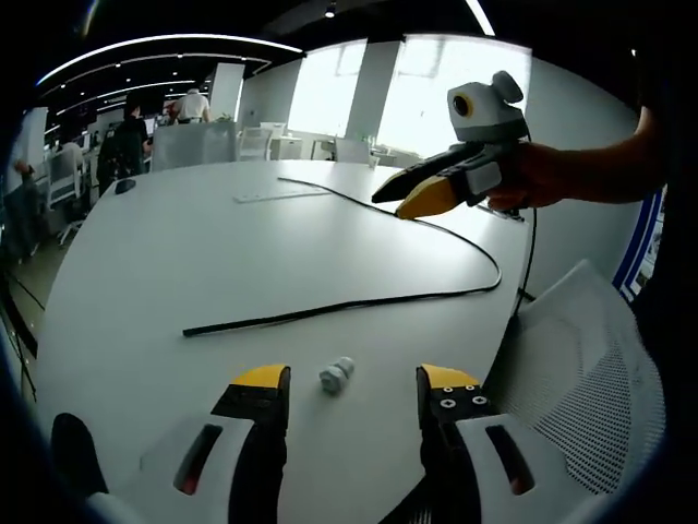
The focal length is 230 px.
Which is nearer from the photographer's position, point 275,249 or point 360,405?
point 360,405

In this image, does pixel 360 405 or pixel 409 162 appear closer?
pixel 360 405

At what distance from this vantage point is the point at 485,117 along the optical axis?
0.157 metres

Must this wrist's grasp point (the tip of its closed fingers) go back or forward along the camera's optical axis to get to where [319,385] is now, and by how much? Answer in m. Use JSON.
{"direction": "forward", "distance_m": 0.068}

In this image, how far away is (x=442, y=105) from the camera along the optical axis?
7.134 feet

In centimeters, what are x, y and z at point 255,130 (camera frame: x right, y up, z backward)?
(-134.2, 186.5, -259.5)

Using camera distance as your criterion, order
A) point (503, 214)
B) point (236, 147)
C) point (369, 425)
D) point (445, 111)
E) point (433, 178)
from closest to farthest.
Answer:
point (369, 425) → point (433, 178) → point (236, 147) → point (503, 214) → point (445, 111)

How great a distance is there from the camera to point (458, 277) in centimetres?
40.8

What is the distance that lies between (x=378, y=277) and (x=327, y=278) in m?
0.081

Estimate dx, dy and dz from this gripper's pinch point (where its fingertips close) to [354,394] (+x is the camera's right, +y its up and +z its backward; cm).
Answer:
(-0.2, -5.6, -6.7)

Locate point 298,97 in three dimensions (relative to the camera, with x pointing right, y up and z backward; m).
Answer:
(-1.164, 3.575, -3.880)

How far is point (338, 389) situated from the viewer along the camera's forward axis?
183 millimetres

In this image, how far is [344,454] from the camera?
13.3cm

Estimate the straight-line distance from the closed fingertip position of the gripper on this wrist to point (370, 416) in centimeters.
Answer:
8.7

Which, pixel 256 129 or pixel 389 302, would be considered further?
pixel 256 129

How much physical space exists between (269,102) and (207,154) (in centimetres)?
526.1

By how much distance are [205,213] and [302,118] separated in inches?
180.50

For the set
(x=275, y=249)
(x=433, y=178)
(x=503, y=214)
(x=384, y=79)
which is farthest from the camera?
(x=384, y=79)

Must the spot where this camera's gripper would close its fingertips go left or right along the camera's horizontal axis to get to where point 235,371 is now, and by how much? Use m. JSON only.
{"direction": "left", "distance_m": 0.109}

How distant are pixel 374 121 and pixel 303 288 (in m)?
3.378

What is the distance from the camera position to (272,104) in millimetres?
4418

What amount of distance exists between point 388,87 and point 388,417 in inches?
141.59

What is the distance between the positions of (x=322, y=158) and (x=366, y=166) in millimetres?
2317

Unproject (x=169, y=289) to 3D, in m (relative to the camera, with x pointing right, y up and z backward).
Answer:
(-0.230, -0.030, -0.222)

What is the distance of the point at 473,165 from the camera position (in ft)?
0.549

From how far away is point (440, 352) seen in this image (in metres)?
0.245

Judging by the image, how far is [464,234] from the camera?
654mm
